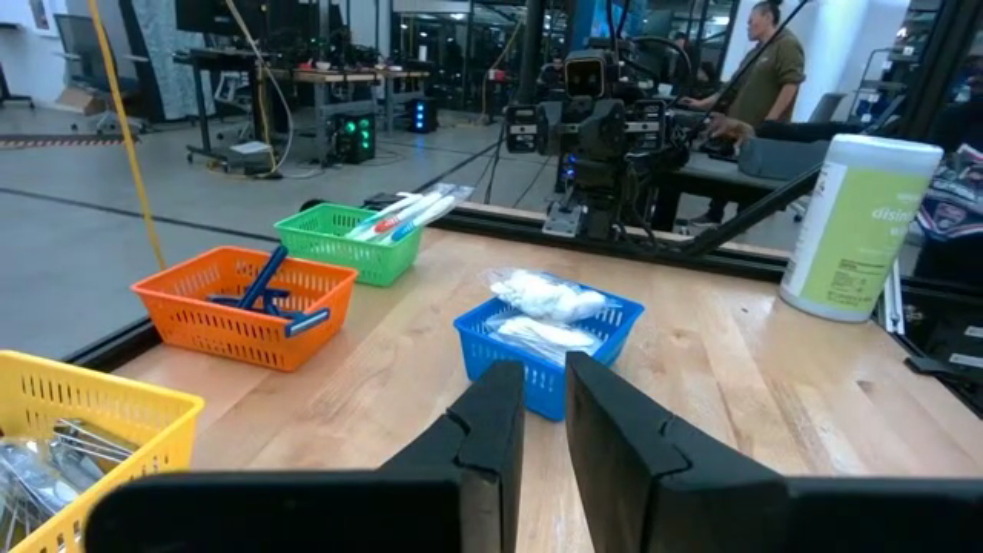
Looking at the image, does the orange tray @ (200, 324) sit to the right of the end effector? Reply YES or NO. NO
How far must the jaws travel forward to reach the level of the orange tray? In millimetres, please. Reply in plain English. Looking down the gripper's axis, the fingertips are behind the orange tray by 264 millimeters.
